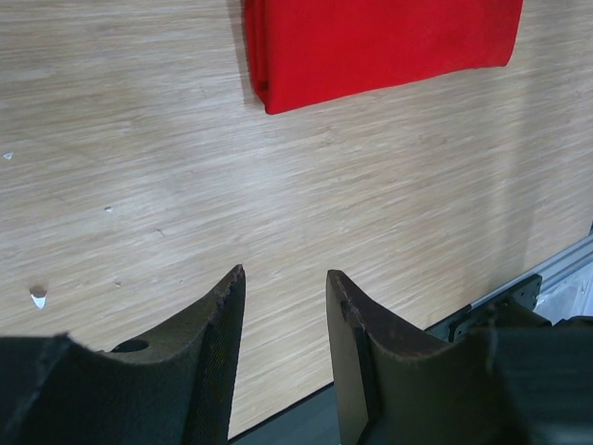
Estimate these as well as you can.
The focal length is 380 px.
Question: Given the folded bright red t-shirt at pixel (372, 39) and pixel (229, 346), return the one farther from the camera.
Answer: The folded bright red t-shirt at pixel (372, 39)

Question: Depth of pixel (582, 56) from the viewer?
Answer: 0.445 m

Question: Of pixel (191, 153) and pixel (508, 119), which lies nearer to the camera?
Answer: Pixel (191, 153)

Question: Estimate the distance from the camera to pixel (10, 213).
Answer: 0.215 m

Question: What distance is pixel (402, 53) from the camera at?
Answer: 0.291 m

Question: depth of pixel (195, 10)
Answer: 0.227 m

